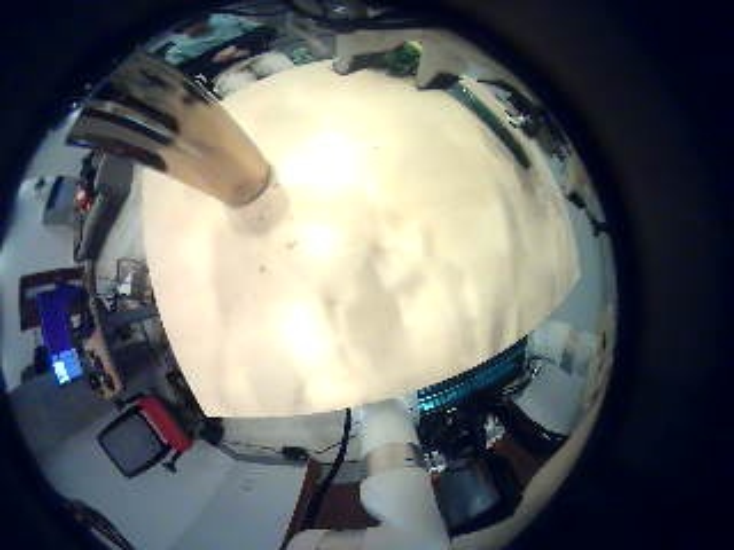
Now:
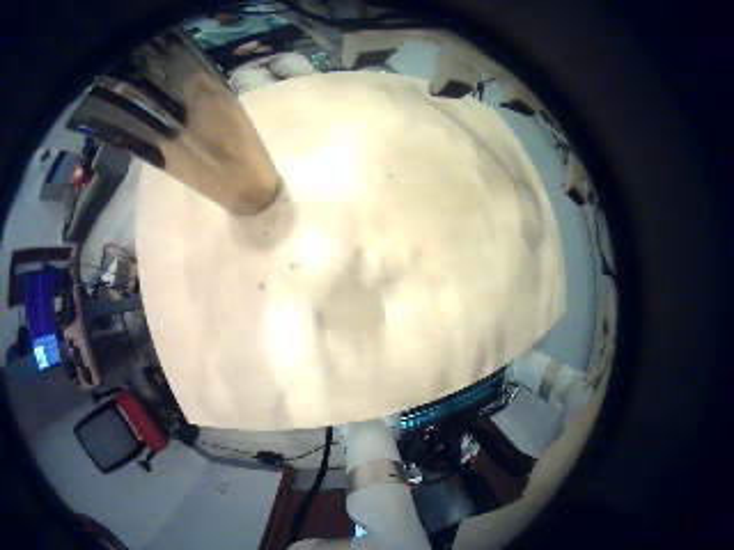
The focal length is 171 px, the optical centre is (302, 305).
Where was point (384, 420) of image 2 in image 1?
[399, 401]
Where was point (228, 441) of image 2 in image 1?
[253, 438]
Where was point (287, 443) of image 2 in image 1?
[311, 436]
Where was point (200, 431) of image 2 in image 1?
[225, 431]
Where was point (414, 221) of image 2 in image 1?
[408, 188]
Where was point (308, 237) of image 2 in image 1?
[304, 216]
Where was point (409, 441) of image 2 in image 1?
[430, 426]
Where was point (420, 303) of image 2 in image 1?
[427, 271]
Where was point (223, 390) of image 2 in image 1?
[237, 378]
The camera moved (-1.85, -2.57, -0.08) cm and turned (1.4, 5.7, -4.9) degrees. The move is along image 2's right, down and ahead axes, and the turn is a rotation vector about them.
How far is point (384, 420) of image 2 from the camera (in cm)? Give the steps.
Match in image 1: (399, 401)
Lens distortion: too large to triangulate
Estimated depth ~ 28.0 cm
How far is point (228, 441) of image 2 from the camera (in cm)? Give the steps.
Match in image 1: (253, 438)
Lens distortion: too large to triangulate
Estimated depth ~ 120.9 cm
